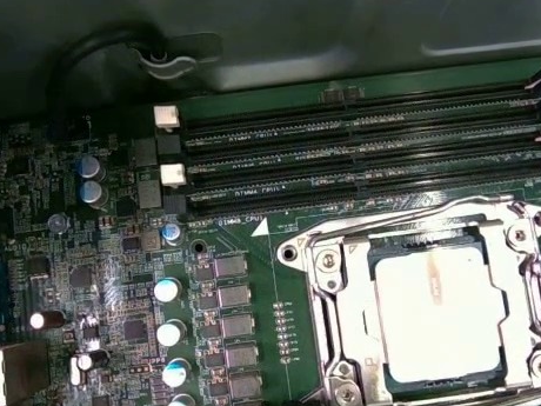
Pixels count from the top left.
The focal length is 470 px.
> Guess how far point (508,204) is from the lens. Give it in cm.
Looks like 17.0 cm.
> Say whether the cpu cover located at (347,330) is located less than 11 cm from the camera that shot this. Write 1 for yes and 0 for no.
0
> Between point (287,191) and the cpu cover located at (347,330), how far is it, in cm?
Close to 5.4 cm.
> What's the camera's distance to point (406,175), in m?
Point (406,175) sits about 0.172 m away.
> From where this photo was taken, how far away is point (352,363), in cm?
Maybe 15.7 cm.
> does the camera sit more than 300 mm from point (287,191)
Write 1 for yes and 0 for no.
0
